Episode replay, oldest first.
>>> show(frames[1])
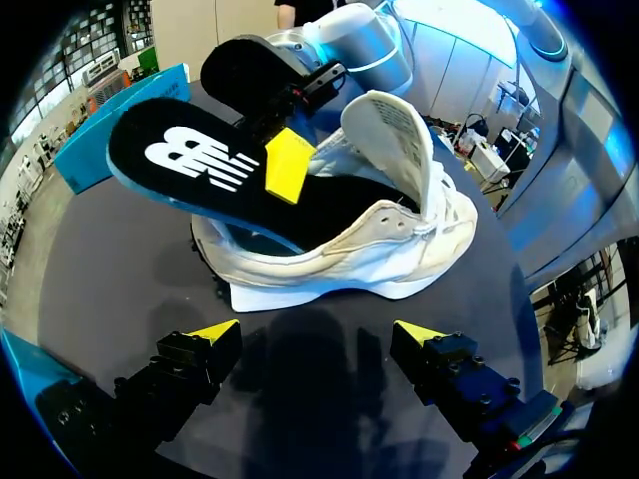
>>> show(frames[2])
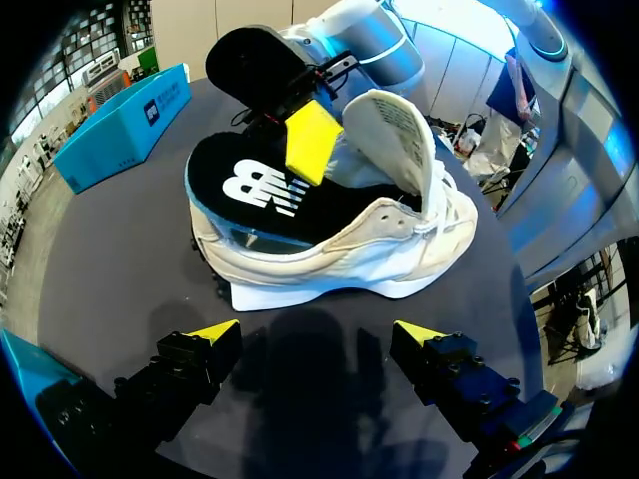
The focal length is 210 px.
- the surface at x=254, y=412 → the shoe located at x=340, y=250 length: 6.3 inches
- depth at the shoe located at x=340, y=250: 4.8 inches
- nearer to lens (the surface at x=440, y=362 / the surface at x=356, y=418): the surface at x=440, y=362
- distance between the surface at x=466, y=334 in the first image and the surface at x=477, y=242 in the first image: 5.4 inches
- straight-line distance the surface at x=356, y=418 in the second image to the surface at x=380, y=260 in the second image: 5.7 inches
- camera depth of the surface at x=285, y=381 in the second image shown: 6.0 inches
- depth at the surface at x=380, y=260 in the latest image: 5.8 inches
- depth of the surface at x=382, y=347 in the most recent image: 6.8 inches
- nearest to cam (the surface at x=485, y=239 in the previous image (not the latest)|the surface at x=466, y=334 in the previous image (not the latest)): the surface at x=466, y=334 in the previous image (not the latest)
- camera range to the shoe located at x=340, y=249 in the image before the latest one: 4.7 inches
